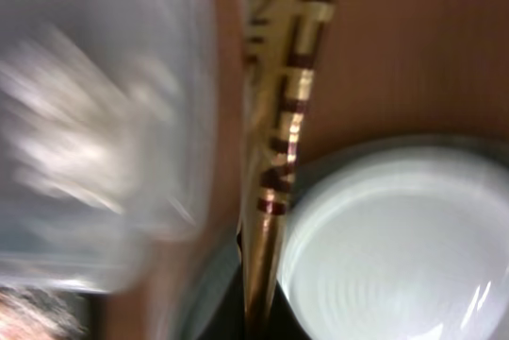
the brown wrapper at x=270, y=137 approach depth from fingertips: 0.140 m
